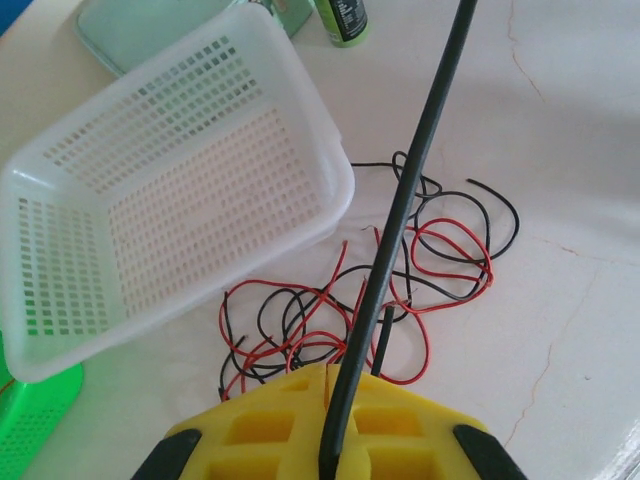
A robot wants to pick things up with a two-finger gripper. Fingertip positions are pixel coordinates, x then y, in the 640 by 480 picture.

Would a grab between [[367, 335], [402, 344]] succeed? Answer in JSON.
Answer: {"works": true}

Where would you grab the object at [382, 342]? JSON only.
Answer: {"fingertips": [[366, 339], [400, 349]]}

